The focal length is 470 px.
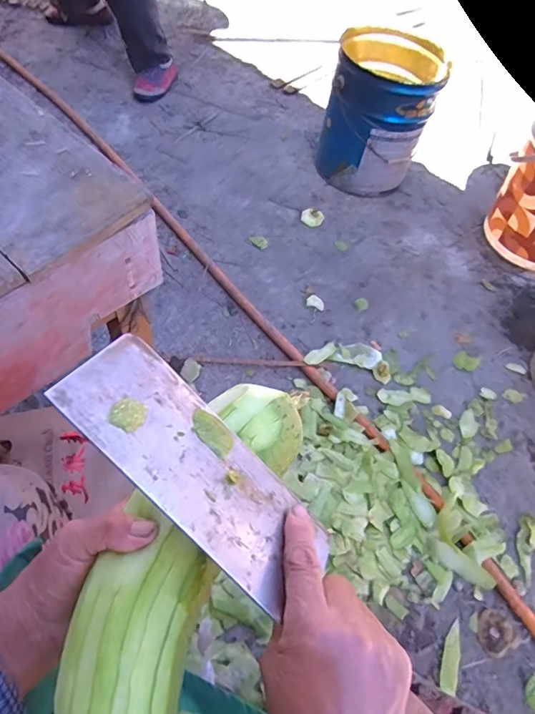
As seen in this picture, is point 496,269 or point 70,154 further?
point 496,269

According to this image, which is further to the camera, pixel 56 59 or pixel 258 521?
pixel 56 59

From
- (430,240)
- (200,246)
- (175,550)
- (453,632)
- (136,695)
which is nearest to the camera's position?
(136,695)

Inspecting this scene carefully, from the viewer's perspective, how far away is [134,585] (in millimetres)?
275

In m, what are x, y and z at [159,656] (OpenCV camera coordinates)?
(-0.060, 0.167, 0.260)

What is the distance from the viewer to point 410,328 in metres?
1.124

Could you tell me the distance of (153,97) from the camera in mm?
1580

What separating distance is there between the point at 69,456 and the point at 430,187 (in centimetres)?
130.1

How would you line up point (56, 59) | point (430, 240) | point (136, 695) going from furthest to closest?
point (56, 59)
point (430, 240)
point (136, 695)

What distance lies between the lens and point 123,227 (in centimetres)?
48.2

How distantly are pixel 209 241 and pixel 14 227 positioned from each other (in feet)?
2.540

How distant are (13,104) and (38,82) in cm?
125.2

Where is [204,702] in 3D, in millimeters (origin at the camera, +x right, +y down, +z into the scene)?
(-57, 312, 421)

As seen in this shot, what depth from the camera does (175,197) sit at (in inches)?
51.10

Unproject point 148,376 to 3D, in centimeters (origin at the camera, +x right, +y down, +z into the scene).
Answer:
(-7.6, 1.3, 29.9)

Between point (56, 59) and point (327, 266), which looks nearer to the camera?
point (327, 266)

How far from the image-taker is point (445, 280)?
1.230 m

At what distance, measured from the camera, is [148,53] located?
149.8 cm

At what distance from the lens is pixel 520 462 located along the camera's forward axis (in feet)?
3.132

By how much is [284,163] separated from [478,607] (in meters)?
1.250

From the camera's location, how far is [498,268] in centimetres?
126.9

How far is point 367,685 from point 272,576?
0.074 m

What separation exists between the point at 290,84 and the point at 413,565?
1655mm
